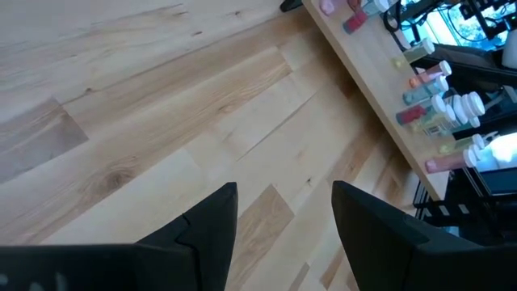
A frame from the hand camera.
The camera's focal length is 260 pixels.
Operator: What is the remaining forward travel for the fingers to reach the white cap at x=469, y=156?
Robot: Along the tool axis, the white cap at x=469, y=156 sits beyond the tool tip by 25.6 centimeters.
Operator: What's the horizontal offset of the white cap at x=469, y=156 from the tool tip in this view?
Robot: The lateral move that lines the hand up with the white cap at x=469, y=156 is 29.3 centimeters right.
